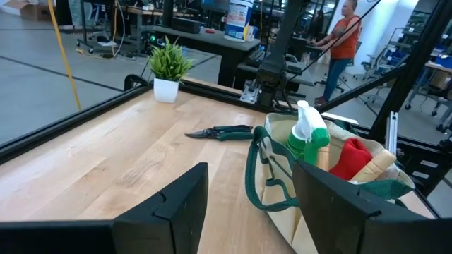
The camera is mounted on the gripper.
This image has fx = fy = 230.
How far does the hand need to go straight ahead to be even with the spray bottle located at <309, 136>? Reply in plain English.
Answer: In the gripper's forward direction, the gap from the tips to the spray bottle located at <309, 136> measures 123 millimetres.
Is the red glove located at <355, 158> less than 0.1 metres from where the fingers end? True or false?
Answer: false
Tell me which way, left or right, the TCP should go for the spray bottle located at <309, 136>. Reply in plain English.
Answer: With respect to the fingers, the spray bottle located at <309, 136> is located on the right.
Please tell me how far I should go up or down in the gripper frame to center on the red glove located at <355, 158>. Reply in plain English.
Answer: The up/down move of the end effector in its own frame that lines it up with the red glove located at <355, 158> is 78 millimetres down.
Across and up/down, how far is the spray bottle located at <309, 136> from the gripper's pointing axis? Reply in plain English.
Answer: The alignment correction needed for the spray bottle located at <309, 136> in the gripper's frame is 74 millimetres right and 32 millimetres down.
